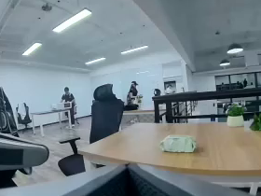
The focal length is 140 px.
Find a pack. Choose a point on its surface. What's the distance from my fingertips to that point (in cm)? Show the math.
Where the fingertips would meet: pixel (119, 162), depth ≈ 10.7 cm
Pack: pixel (179, 145), depth ≈ 62.9 cm
Forward = object depth - fingertip depth = 62.9 - 10.7 = 52.2 cm
Right of the fingertips ≈ 25.1 cm
Down from the fingertips ≈ 17.9 cm
Total distance = √(forward² + right² + down²) = √(52.2² + 25.1² + 17.9²) = 60.6 cm
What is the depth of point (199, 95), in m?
1.290
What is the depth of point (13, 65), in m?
4.727
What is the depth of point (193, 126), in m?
1.077
